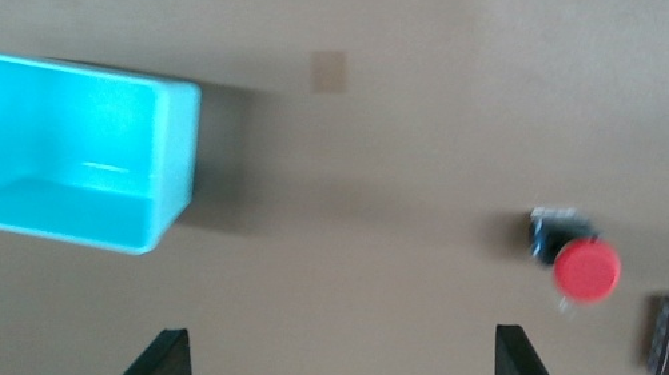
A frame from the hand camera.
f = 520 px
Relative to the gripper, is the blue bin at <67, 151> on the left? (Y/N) Y
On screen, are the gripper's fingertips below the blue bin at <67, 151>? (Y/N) Y
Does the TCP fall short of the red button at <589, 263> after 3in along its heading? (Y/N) Y
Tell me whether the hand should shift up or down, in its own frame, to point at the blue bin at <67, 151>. up
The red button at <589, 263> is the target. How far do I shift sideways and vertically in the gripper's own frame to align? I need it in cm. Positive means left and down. (-13.5, 2.1)
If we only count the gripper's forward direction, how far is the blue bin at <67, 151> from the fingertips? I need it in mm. 226
